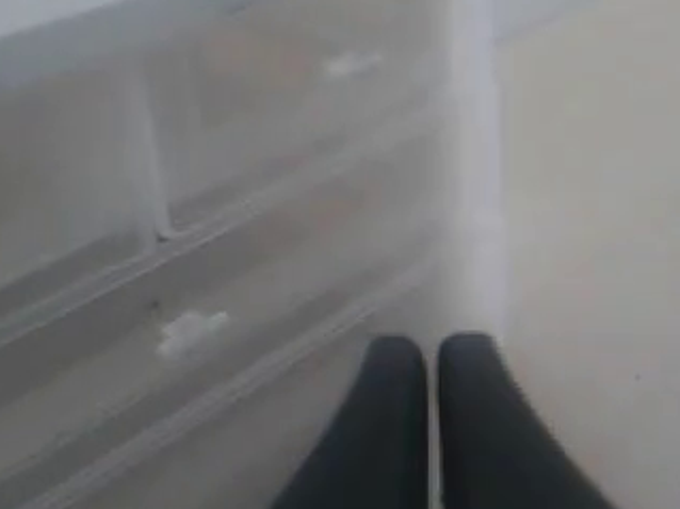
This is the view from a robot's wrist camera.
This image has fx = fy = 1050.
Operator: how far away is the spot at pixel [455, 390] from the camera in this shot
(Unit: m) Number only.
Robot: 0.101
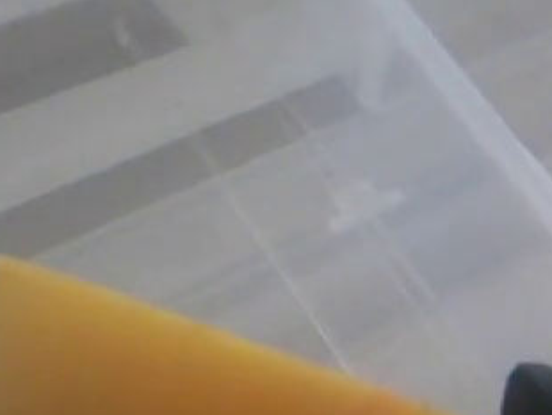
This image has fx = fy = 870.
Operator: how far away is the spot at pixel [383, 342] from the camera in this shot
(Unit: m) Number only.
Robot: 0.359
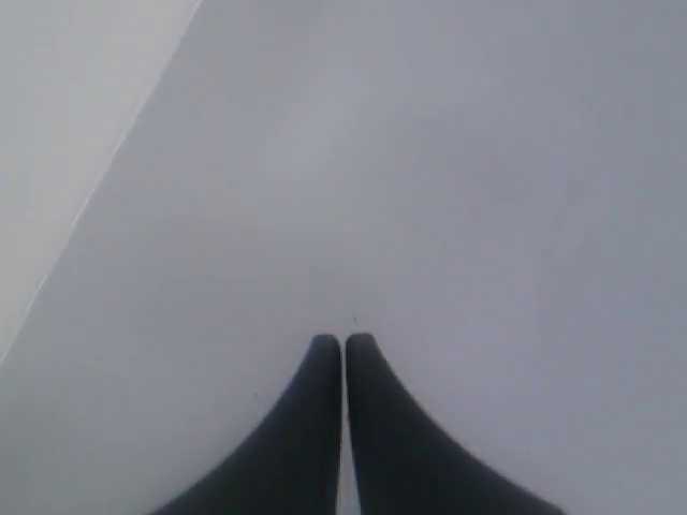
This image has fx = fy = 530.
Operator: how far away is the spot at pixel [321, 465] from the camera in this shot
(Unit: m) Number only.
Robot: 0.068
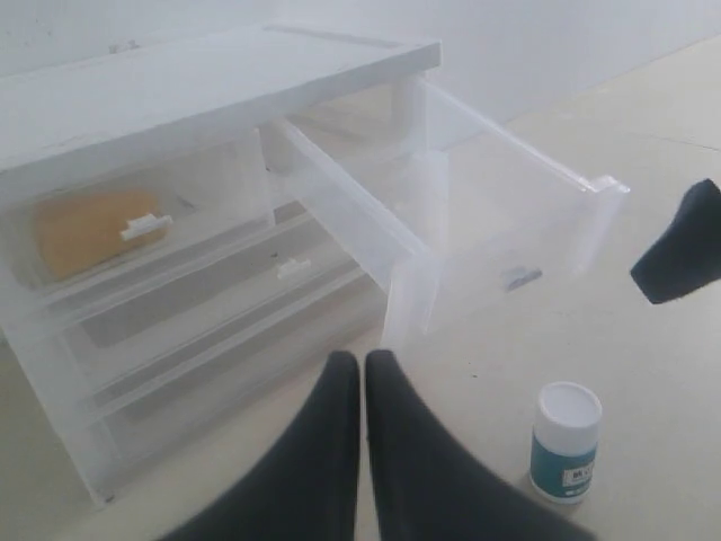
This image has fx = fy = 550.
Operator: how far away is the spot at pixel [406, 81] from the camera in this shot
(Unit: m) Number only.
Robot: 0.434
